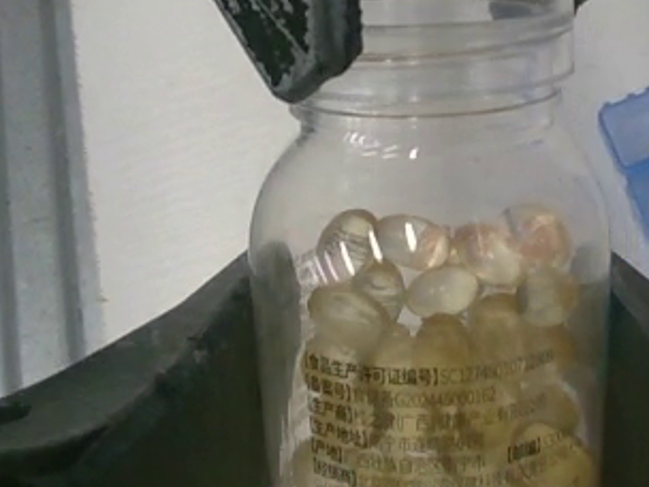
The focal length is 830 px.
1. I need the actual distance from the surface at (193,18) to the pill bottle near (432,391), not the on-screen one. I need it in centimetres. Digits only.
32.3
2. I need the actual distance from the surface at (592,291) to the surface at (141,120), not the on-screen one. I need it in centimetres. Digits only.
30.8
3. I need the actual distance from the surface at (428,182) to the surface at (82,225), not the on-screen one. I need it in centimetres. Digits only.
30.8
